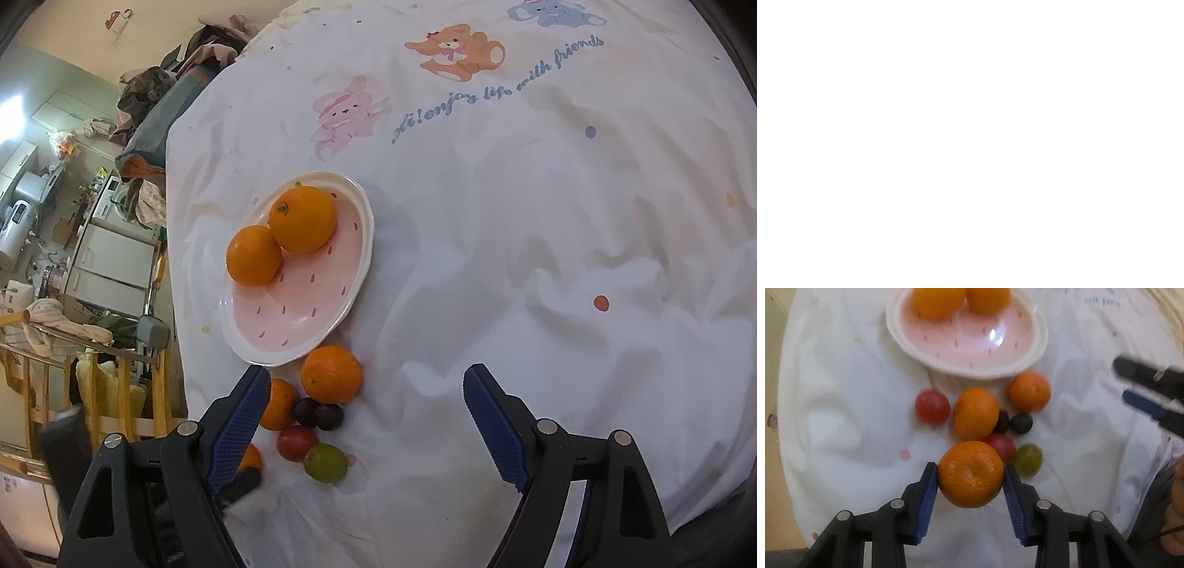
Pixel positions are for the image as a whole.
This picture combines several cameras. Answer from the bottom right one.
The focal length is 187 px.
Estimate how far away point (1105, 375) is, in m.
0.226
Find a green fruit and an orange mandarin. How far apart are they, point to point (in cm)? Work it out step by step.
Green fruit: pixel (1028, 459), depth ≈ 16.0 cm
Orange mandarin: pixel (970, 474), depth ≈ 10.3 cm
Gap across the image ≈ 5.2 cm
Depth gap = 16.0 - 10.3 = 5.7 cm
Total distance = √(gap across the image² + depth gap²) = √(5.2² + 5.7²) = 7.7 cm
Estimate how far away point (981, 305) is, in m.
0.198
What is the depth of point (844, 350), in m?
0.151
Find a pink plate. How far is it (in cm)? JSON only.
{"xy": [969, 348], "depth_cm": 20.7}
